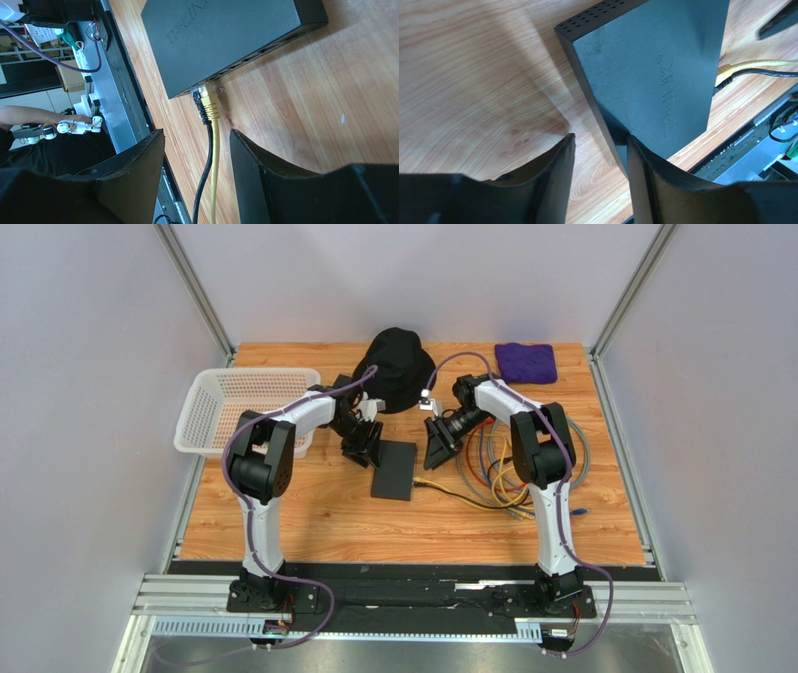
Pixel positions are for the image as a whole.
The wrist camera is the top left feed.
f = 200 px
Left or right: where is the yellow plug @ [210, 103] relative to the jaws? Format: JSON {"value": "right"}
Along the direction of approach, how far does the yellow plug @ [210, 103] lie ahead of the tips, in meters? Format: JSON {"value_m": 0.033}
